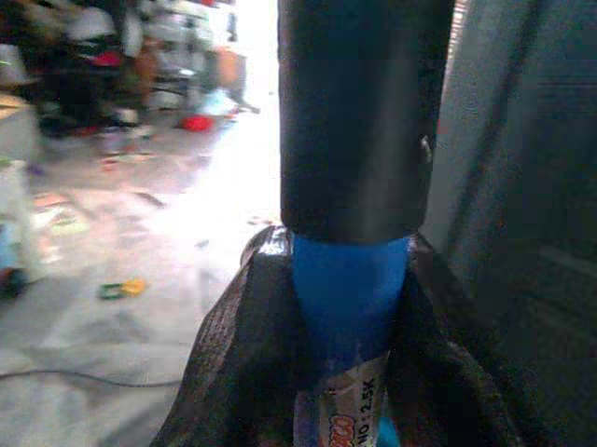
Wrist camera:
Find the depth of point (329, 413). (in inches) Approximately 3.0 in
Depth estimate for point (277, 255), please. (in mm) Approximately 72 mm
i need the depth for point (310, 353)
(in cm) Approximately 7.1 cm
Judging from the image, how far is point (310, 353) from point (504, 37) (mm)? Approximately 652 mm
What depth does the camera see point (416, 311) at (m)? Approximately 0.065 m
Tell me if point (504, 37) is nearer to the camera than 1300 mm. Yep
